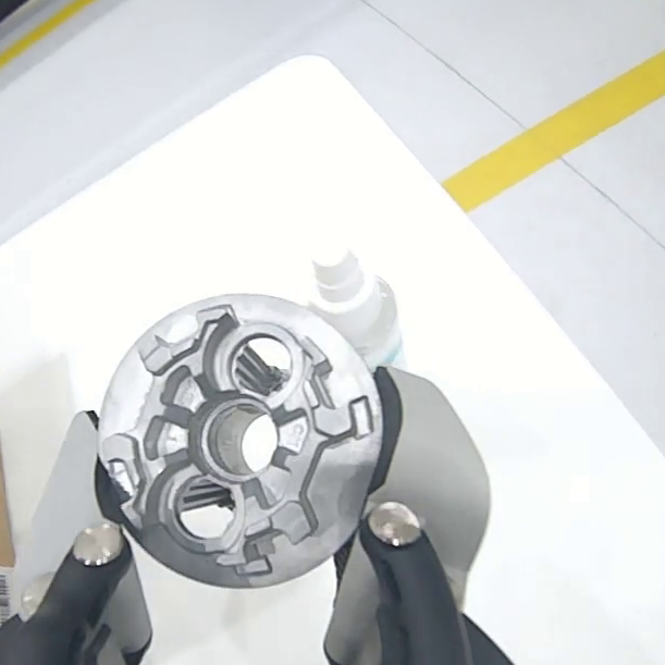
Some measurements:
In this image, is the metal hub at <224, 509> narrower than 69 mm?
Yes
